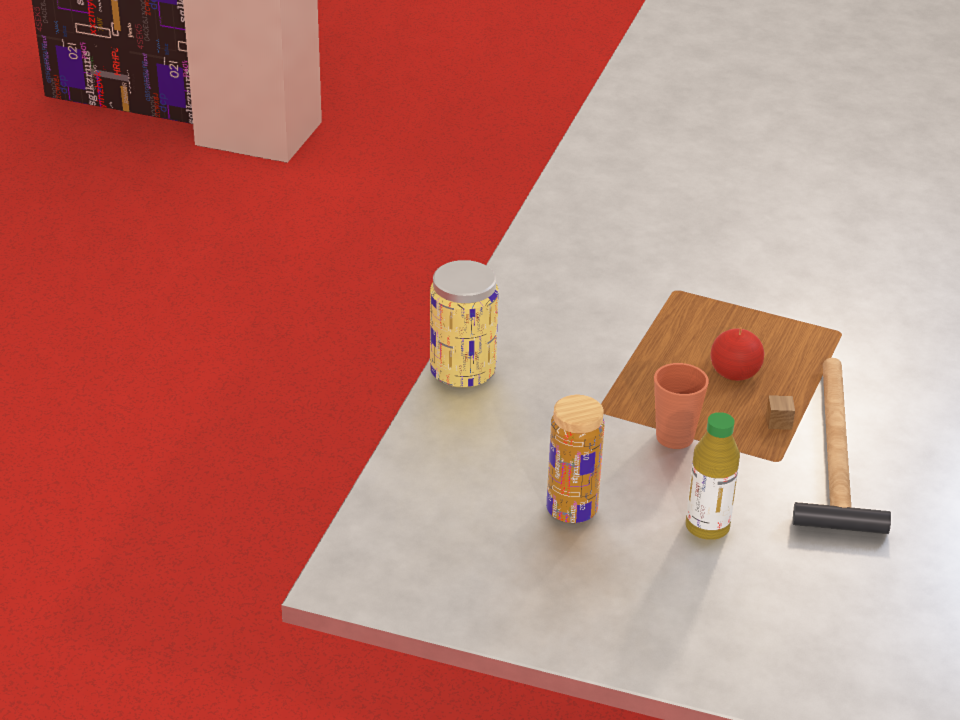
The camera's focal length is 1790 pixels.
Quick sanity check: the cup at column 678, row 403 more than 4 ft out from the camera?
yes
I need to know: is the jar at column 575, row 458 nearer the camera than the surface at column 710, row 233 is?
yes
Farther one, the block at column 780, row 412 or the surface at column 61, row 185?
Of the block at column 780, row 412 and the surface at column 61, row 185, the one farther from the camera is the surface at column 61, row 185.
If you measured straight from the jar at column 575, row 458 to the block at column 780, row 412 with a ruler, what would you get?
As the crow flies, the jar at column 575, row 458 to the block at column 780, row 412 is 1.1 ft.
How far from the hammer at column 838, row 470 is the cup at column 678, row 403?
The cup at column 678, row 403 and the hammer at column 838, row 470 sit about 0.7 ft from each other.
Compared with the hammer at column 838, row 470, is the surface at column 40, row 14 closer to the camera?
no
